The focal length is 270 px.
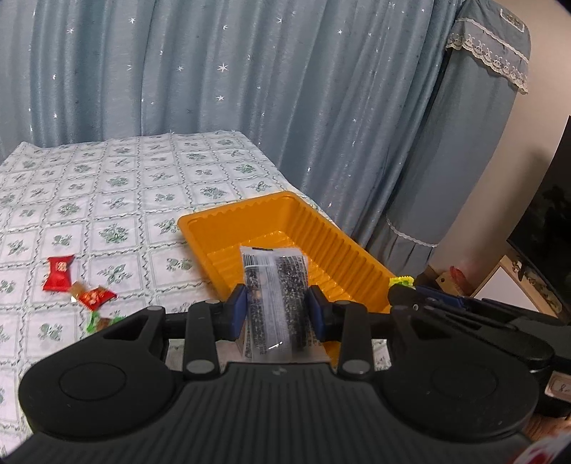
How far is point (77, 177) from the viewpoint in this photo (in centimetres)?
48.2

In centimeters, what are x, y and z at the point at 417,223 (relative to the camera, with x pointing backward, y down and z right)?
(-124.2, -1.3, 71.0)

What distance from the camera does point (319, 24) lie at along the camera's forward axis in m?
0.763

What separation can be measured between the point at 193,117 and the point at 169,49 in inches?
10.11

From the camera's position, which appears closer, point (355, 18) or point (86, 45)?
point (86, 45)

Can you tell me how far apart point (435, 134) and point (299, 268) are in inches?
47.15

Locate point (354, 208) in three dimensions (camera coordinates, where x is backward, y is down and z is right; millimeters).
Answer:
(-1456, -95, 425)

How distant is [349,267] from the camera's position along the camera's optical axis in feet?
1.275

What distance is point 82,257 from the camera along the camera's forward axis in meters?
0.332

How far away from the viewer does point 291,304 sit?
0.144m

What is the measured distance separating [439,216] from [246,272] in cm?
132.6

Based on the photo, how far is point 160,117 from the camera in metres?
0.752

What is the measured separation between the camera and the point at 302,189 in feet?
3.764

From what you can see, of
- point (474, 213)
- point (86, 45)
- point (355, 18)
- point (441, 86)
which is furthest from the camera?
point (474, 213)

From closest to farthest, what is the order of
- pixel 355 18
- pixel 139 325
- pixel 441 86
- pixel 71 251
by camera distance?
pixel 139 325 < pixel 71 251 < pixel 355 18 < pixel 441 86

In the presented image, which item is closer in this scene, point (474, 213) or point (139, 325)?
point (139, 325)

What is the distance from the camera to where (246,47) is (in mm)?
692

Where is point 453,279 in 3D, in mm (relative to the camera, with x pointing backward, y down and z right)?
(-1274, 308, 1008)

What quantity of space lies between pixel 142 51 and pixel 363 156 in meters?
1.102

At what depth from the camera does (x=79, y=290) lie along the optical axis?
0.277 meters

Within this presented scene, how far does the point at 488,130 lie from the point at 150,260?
4.458ft

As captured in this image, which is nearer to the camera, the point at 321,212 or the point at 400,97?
the point at 321,212

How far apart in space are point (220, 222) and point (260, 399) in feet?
1.189
